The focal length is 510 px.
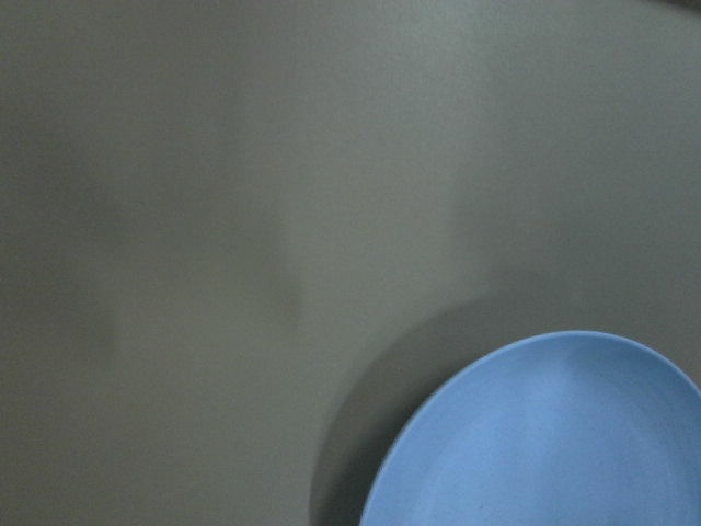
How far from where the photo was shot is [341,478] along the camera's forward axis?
24.5cm

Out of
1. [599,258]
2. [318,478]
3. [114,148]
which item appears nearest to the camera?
[114,148]

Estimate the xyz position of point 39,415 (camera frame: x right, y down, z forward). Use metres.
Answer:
(-0.130, 0.063, 0.212)

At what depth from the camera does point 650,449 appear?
0.946ft

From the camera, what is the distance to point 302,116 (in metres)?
0.24

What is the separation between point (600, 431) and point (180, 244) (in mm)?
242

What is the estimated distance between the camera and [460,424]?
256 mm

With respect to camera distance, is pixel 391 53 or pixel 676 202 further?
pixel 676 202

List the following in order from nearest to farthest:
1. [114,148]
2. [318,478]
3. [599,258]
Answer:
[114,148] → [318,478] → [599,258]

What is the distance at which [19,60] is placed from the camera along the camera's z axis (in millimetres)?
209

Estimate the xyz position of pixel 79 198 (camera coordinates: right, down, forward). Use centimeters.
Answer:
(-11.5, -2.8, 21.5)

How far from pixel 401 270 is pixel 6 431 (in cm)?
18.5

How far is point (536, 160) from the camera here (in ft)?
0.89

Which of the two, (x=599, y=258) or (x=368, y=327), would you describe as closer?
(x=368, y=327)

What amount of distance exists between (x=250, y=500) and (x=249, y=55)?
0.20 meters

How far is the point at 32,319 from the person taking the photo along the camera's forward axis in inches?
8.30

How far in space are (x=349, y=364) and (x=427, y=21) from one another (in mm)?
175

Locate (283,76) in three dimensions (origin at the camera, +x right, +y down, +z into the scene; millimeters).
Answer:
(-32, -88, 237)

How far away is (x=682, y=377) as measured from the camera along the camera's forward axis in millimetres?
276

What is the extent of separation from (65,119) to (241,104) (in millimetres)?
74

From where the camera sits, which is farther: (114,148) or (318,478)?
(318,478)

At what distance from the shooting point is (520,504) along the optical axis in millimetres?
267

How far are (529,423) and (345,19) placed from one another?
0.23 meters
